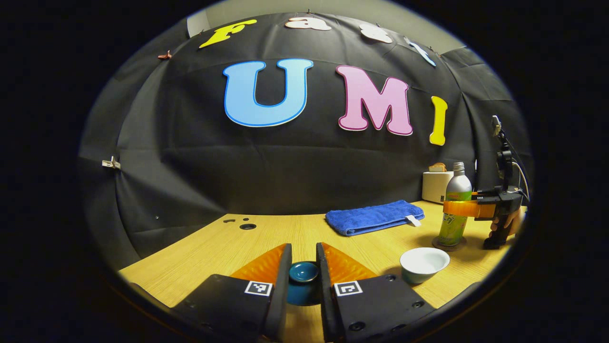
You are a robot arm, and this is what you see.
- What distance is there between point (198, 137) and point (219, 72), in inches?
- 12.0 in.
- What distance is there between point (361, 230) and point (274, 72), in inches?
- 25.2 in.
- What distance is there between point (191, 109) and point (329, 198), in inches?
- 25.8 in.
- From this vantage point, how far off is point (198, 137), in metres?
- 0.434 m.
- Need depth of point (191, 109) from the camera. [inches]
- 15.8 in.
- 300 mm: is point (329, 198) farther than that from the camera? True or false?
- True.
